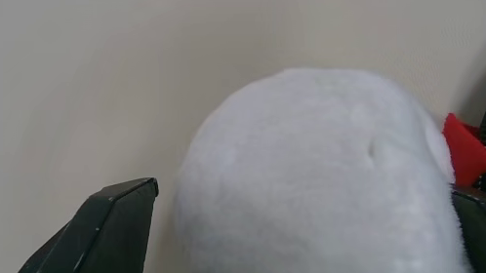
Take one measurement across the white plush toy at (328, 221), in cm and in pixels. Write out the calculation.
Real size ≈ 5.9 cm
Opposite edges: (183, 249), (451, 199)
Size in pixels = √((451 − 183)² + (249 − 199)²) = 273 px
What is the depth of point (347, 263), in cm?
6.9
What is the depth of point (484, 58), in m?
0.126
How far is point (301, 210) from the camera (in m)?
0.074
